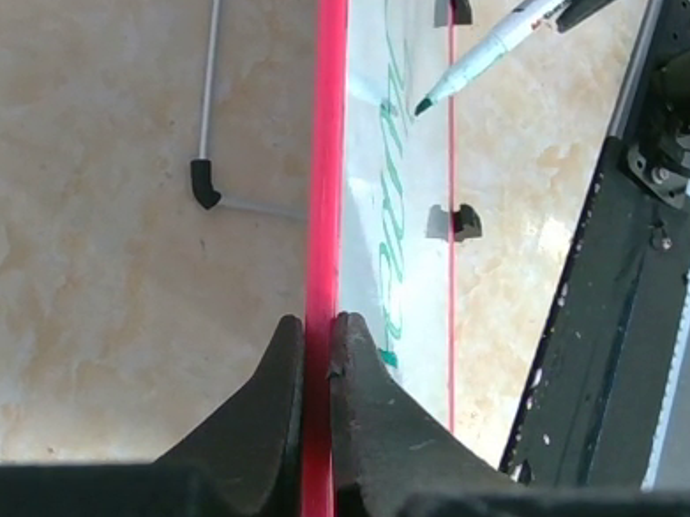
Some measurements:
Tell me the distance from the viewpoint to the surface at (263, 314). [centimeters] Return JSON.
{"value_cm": 40.5}

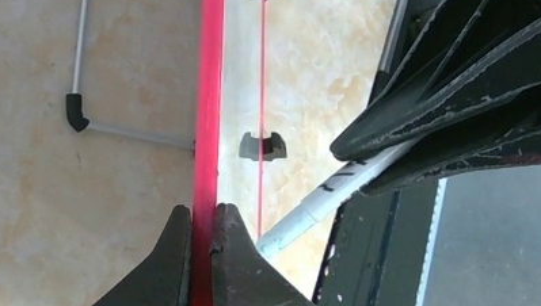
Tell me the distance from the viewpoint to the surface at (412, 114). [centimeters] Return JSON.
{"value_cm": 19.0}

